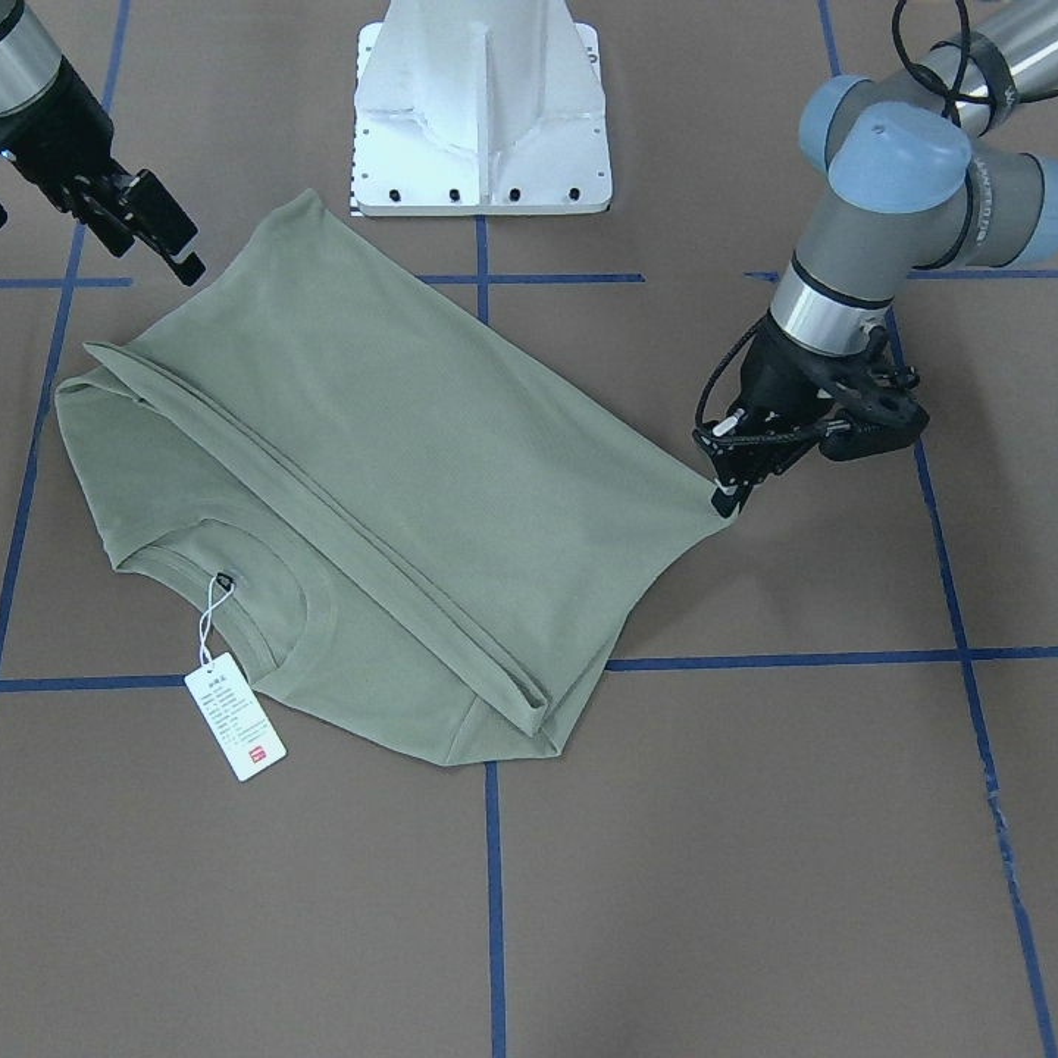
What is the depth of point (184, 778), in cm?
78.6
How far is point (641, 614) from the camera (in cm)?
85.2
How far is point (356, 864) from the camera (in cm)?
76.7
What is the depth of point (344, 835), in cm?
77.6
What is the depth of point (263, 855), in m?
0.764
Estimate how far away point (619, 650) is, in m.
0.840
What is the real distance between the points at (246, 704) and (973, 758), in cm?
58.6
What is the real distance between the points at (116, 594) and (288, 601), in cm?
14.3
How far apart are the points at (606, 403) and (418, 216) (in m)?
0.285
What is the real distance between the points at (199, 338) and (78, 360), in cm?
11.2
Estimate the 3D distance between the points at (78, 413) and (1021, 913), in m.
0.882
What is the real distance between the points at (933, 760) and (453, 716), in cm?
38.8
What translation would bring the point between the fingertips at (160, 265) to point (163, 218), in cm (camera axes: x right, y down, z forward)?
4.1, -0.8, -9.8
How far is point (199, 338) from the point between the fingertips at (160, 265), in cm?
11.6
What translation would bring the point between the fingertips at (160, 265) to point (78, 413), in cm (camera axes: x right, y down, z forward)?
-10.2, 11.2, 7.3
